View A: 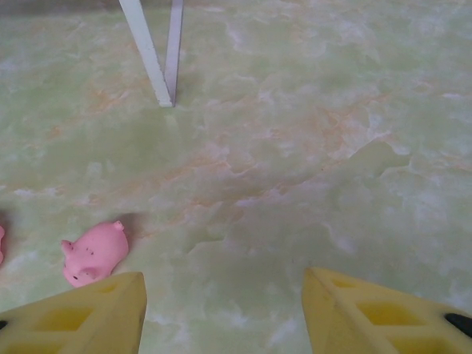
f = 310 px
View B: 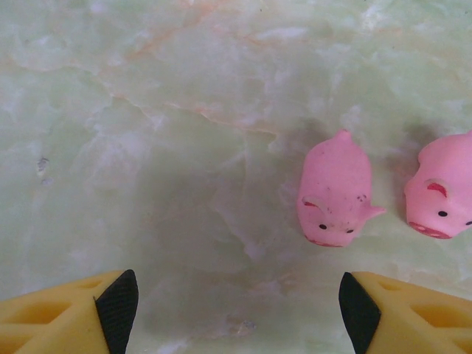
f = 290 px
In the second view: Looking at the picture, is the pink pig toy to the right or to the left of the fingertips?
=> Right
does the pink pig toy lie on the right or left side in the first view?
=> Left
